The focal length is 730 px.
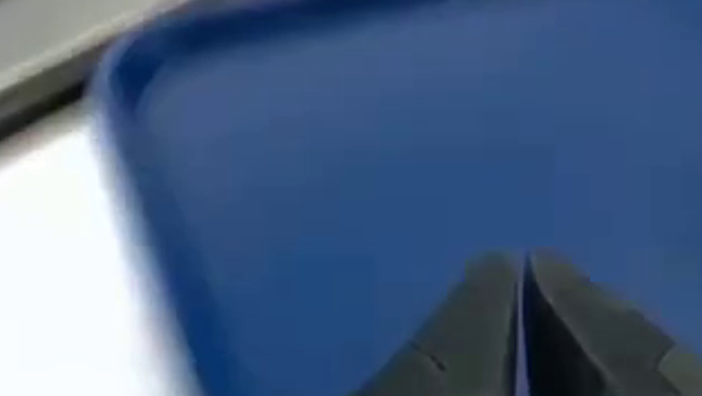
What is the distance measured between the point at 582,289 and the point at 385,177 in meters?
0.32

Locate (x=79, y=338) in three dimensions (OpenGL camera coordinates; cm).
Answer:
(-12.3, -6.4, -35.7)

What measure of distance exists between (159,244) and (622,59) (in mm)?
309

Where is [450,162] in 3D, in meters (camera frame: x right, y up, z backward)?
(0.058, 0.021, -0.415)

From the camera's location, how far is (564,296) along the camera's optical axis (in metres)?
0.09

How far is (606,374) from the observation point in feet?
0.22

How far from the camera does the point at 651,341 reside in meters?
0.07

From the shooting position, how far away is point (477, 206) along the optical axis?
0.40 m

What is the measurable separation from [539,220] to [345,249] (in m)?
0.11

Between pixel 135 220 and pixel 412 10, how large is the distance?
22.5 cm

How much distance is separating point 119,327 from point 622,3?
383 millimetres

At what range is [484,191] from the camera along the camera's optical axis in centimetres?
40.3

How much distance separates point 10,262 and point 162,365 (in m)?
0.10

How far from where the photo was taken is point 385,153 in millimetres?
416

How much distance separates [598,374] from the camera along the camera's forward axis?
68mm

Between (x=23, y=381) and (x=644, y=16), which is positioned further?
(x=644, y=16)

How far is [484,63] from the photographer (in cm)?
45.4

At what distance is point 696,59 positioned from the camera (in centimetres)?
46.4

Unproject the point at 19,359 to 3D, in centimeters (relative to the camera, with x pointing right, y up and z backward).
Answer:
(-14.8, -7.2, -35.5)
